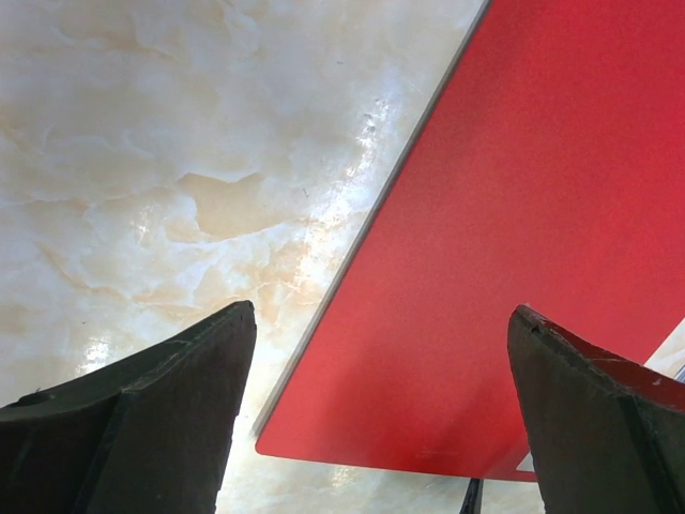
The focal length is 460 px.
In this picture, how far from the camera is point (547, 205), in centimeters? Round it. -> roughly 23 cm
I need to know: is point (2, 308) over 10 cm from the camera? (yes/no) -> yes
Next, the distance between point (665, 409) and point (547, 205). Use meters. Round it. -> roughly 0.18 m
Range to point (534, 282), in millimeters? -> roughly 247 mm
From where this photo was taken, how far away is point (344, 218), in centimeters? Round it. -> roughly 21 cm
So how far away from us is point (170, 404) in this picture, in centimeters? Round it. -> roughly 10 cm
